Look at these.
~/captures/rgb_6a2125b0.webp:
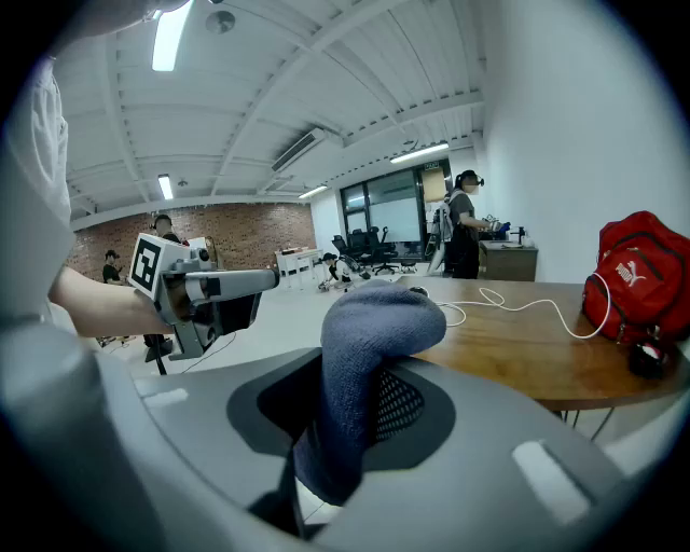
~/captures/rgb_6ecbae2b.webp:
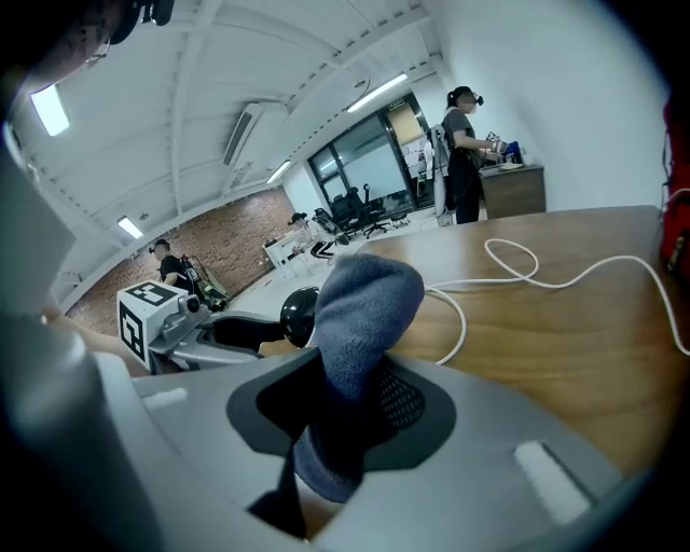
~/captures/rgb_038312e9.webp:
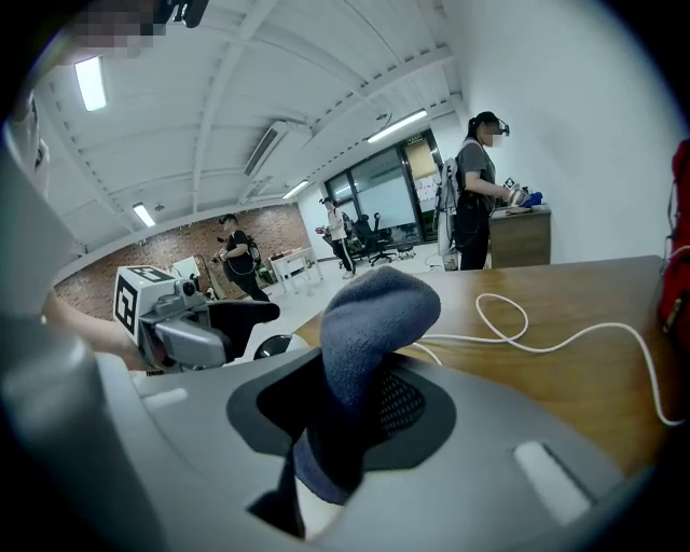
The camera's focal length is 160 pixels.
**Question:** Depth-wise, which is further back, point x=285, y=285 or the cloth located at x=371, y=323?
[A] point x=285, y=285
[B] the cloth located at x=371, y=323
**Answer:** A

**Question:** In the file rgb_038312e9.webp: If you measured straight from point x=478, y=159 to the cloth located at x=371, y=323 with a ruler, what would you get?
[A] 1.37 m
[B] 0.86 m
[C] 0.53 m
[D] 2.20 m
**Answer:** A

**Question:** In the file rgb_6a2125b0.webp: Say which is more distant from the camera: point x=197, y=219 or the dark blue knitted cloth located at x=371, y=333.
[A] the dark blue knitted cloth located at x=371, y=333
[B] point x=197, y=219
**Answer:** B

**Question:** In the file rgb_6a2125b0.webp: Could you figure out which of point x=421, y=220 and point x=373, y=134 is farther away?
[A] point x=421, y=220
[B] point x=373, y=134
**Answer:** A

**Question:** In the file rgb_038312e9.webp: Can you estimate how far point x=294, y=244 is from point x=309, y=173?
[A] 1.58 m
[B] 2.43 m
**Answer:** B

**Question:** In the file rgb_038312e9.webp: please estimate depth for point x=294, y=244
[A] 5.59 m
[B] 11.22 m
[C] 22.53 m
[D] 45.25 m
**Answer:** A

